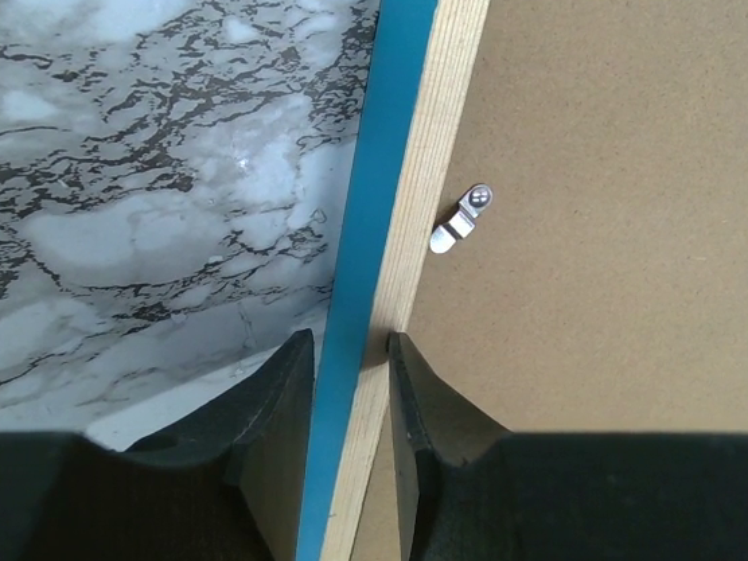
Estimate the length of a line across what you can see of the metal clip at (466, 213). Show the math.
True size: about 2.6 cm
Edge pixels: (434, 252), (489, 188)
Size in the image = sqrt((489 - 434)^2 + (252 - 188)^2) = 84 px
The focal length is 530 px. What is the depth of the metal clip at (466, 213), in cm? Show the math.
Depth = focal length * true size / size in the image = 530 * 2.6 / 84 = 16.4 cm
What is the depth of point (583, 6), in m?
0.145
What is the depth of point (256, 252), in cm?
13.4
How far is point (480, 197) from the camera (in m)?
0.164
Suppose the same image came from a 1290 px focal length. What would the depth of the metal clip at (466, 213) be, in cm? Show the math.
Depth = focal length * true size / size in the image = 1290 * 2.6 / 84 = 39.9 cm
